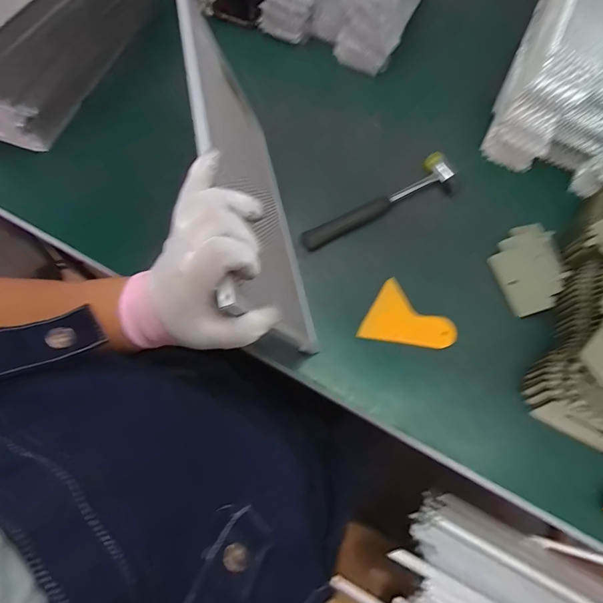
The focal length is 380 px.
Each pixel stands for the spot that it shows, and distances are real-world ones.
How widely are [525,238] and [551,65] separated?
199mm

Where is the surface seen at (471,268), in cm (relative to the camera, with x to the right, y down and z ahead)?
(24.6, -4.8, 54.3)

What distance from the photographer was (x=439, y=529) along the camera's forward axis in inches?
19.51

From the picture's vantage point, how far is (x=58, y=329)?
24.0 centimetres

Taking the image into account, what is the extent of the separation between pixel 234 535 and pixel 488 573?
0.408 m

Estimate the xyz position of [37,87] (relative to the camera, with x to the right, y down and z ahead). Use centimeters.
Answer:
(-34.0, -27.6, 48.3)

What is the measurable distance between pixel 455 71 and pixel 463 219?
1.854 ft

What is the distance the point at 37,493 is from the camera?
0.537 ft

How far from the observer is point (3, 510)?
0.506 feet

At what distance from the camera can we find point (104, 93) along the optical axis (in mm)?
582

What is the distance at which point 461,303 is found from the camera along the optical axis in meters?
0.549

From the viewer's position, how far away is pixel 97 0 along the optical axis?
1.697ft

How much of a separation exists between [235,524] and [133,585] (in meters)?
0.065

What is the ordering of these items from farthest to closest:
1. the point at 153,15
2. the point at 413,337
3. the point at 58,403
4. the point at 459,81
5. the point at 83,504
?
the point at 459,81, the point at 153,15, the point at 413,337, the point at 58,403, the point at 83,504

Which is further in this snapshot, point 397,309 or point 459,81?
point 459,81

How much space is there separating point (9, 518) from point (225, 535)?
104 millimetres

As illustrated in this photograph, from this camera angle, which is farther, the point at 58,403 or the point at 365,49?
the point at 365,49

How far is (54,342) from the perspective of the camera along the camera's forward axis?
23.4 cm

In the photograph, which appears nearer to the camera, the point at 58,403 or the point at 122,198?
the point at 58,403

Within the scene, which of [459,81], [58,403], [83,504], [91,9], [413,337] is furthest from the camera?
[459,81]

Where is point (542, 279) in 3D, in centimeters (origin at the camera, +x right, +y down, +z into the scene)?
(29.7, -2.7, 46.3)

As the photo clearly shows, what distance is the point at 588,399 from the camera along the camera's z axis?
0.376 m

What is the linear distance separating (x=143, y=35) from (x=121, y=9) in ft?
0.150
